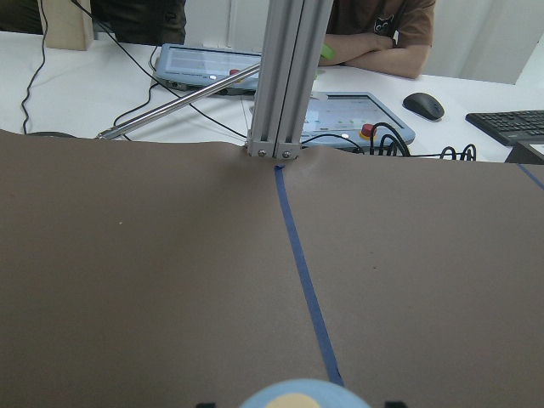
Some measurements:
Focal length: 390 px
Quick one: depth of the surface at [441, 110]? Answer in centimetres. 95.4
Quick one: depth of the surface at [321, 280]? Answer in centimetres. 36.3
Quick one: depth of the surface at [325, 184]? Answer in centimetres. 48.7
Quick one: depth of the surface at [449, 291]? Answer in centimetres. 37.7
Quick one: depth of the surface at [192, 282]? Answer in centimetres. 34.0
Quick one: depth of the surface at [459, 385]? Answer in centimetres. 30.1
